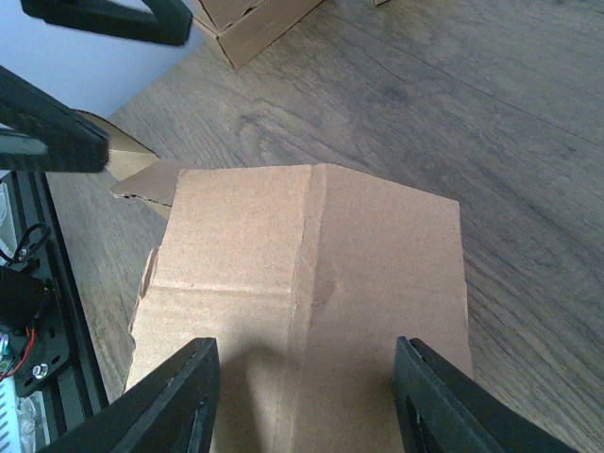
What depth does the camera see pixel x=143, y=55 at (mm)? Return JSON.
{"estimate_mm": 614}
What depth does the camera see pixel x=118, y=145 at (mm)? Return JSON.
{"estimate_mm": 170}
What depth does the camera see pixel x=51, y=79 at (mm)? Return JSON.
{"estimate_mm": 563}
What depth does the camera see pixel x=27, y=429 at (mm)? Return JSON.
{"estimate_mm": 360}
What depth does the camera see pixel x=423, y=415 at (mm)? Return JSON.
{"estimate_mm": 80}
What depth does the camera see pixel x=35, y=187 at (mm)? Return JSON.
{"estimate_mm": 562}
how far is pixel x=118, y=145 from pixel x=277, y=316 in real life
In mm, please. Return JSON.
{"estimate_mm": 122}
What depth would a depth sensor at the camera report for pixel x=277, y=316 (mm)? Return JSON.
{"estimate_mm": 99}
